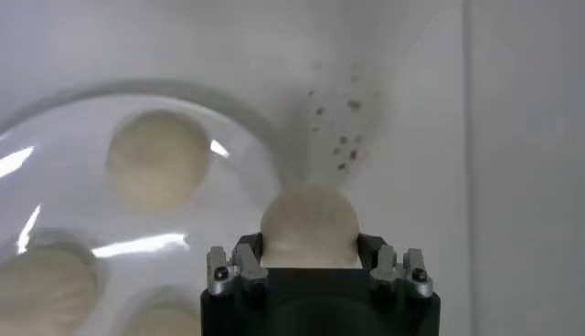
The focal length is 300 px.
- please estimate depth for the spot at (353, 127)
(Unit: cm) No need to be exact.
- 37 cm.
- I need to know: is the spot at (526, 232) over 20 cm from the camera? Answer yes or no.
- Yes.
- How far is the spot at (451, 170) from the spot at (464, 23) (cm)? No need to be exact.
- 21 cm.
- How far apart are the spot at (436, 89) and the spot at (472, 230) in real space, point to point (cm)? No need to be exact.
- 20 cm.
